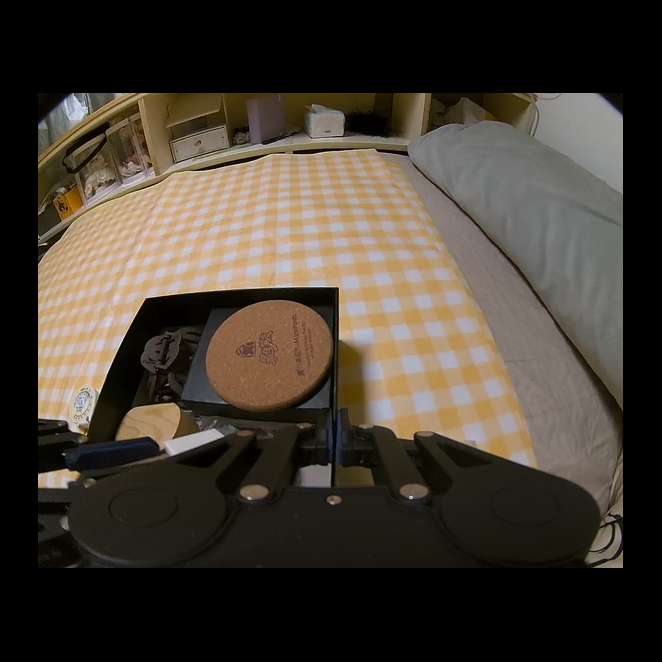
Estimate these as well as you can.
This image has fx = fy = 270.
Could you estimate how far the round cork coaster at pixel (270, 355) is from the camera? The round cork coaster at pixel (270, 355) sits 18.9 cm from the camera.
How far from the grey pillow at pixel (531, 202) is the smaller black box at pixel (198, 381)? Taking depth into account, the smaller black box at pixel (198, 381) and the grey pillow at pixel (531, 202) are 47.2 cm apart.
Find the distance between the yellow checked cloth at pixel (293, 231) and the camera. The camera is separated from the yellow checked cloth at pixel (293, 231) by 36.6 cm.
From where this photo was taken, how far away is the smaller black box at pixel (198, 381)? The distance from the camera to the smaller black box at pixel (198, 381) is 18.7 cm.
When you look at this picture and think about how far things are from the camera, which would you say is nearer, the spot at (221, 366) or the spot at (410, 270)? When the spot at (221, 366) and the spot at (410, 270) are compared by distance to the camera, the closer is the spot at (221, 366).
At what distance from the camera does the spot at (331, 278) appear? The distance between the lens and the spot at (331, 278) is 31.4 cm.
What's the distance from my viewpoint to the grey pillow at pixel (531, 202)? The distance between the lens and the grey pillow at pixel (531, 202) is 28.2 cm.
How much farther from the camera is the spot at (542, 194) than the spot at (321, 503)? Along the optical axis, the spot at (542, 194) is offset behind the spot at (321, 503) by 22.0 cm.
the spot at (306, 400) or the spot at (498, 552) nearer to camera Between the spot at (306, 400) and the spot at (498, 552), the one that comes first in depth is the spot at (498, 552).
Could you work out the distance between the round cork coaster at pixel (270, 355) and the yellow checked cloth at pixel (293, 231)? The actual distance between the round cork coaster at pixel (270, 355) and the yellow checked cloth at pixel (293, 231) is close to 24.8 cm.
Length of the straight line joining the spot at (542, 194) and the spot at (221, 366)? The straight-line distance between the spot at (542, 194) and the spot at (221, 366) is 47.3 cm.
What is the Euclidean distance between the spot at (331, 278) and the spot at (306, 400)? The 3D distance between the spot at (331, 278) and the spot at (306, 400) comes to 18.0 cm.
